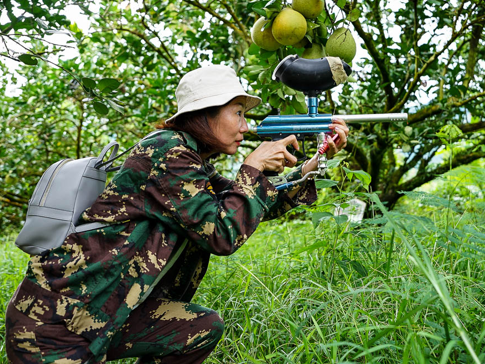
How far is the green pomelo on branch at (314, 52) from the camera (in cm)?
194.1
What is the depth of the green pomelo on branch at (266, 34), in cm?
192.8
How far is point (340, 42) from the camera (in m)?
1.911
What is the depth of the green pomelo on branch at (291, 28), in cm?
177.9
